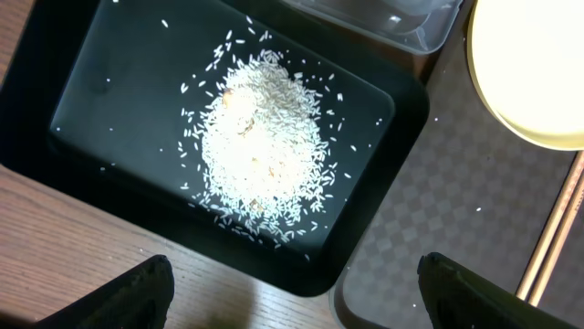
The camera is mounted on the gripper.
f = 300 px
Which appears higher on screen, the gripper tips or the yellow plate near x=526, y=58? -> the yellow plate near x=526, y=58
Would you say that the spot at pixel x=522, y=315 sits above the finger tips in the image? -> no
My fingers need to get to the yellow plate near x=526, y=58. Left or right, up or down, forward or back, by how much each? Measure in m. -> right: 0.197 / up: 0.044 / forward: 0.193
